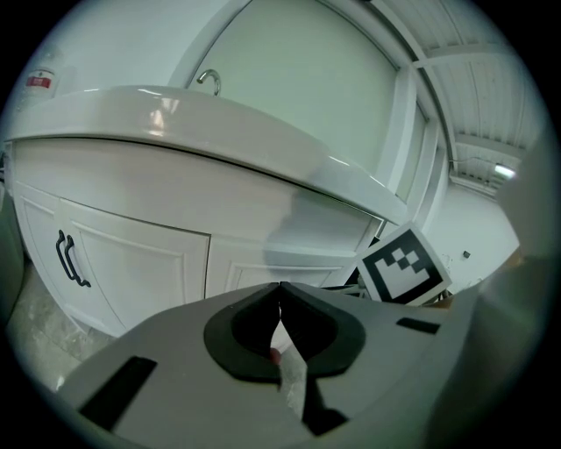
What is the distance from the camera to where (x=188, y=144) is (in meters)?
0.081

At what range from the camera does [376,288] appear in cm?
8.9

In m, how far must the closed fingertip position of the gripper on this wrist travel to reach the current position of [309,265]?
0.127

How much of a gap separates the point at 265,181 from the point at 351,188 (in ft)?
0.340

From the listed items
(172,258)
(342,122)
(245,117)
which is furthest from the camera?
(342,122)

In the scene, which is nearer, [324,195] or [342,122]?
[324,195]

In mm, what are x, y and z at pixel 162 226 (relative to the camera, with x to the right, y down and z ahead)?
(-141, 4, 130)

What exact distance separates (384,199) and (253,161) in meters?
0.196

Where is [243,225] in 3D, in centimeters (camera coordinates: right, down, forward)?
(-4.5, 0.3, 16.3)

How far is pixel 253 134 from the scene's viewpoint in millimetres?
92

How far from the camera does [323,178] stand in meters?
0.127

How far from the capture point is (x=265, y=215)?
0.546 ft

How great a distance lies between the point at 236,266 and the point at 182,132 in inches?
6.64

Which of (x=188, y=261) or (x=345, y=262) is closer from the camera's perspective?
(x=188, y=261)

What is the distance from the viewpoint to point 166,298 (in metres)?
0.170

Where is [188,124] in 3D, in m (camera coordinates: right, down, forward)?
(-0.068, -0.074, 0.074)

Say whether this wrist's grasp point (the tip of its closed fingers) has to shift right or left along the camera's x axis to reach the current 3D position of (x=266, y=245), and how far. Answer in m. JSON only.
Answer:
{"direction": "left", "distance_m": 0.026}

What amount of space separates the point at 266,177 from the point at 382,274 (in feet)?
0.495

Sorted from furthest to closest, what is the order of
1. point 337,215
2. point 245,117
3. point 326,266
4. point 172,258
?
1. point 326,266
2. point 337,215
3. point 172,258
4. point 245,117

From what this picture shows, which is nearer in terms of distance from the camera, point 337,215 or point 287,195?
point 287,195

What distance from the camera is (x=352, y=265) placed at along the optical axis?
0.928ft

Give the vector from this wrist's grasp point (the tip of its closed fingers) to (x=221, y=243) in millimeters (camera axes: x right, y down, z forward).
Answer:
(-82, -28, 51)

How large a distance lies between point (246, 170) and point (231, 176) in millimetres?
18

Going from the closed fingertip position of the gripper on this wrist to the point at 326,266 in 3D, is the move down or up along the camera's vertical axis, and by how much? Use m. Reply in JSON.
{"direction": "down", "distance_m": 0.031}

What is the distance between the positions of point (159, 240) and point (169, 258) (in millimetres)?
29

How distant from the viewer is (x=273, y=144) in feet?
0.327

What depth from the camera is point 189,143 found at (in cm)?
8.1
